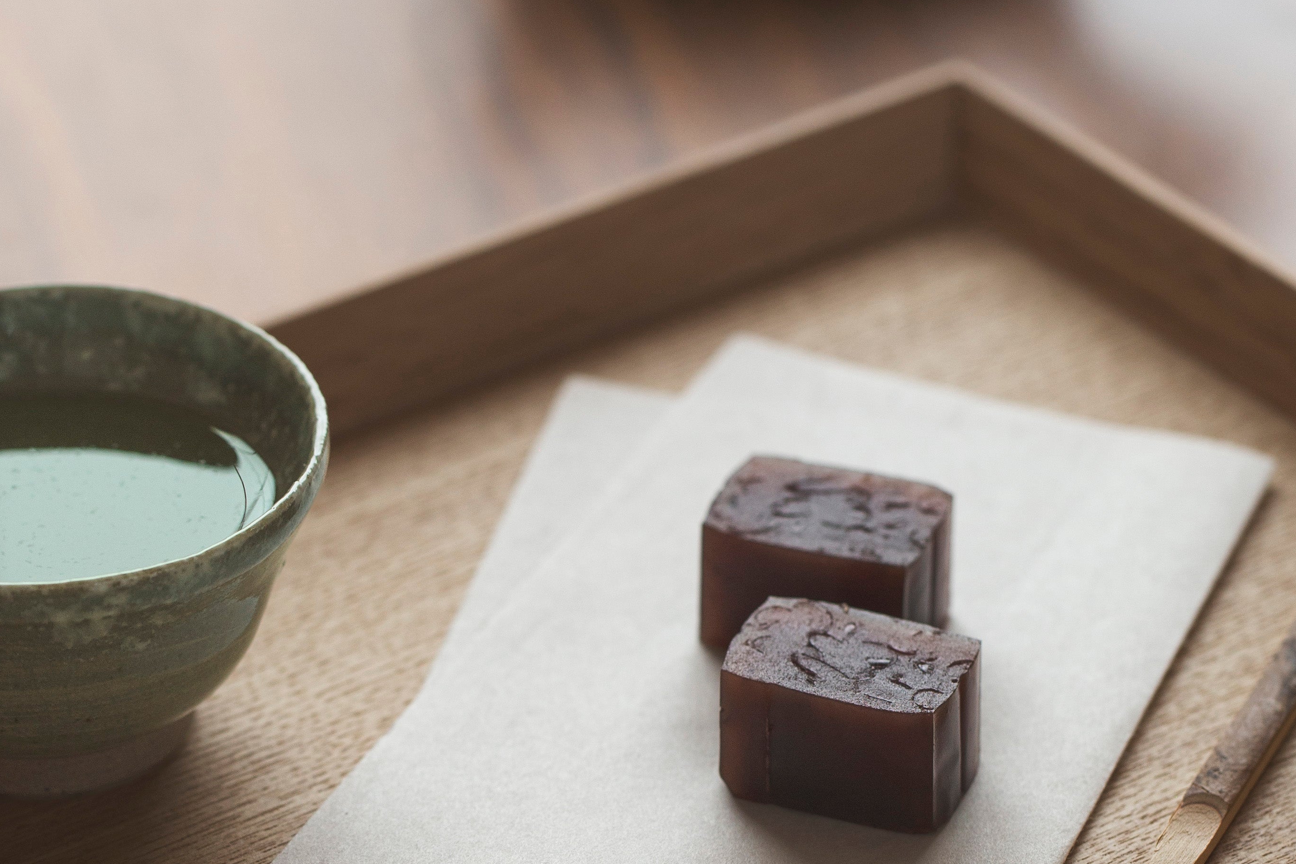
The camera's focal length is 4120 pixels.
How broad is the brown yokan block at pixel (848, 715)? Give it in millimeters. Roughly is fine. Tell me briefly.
Close to 37 mm.
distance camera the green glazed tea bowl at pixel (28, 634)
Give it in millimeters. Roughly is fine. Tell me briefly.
I'd estimate 563 mm.
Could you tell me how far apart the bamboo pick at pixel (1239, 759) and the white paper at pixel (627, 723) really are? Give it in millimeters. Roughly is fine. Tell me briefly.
Somewhere around 90 mm.
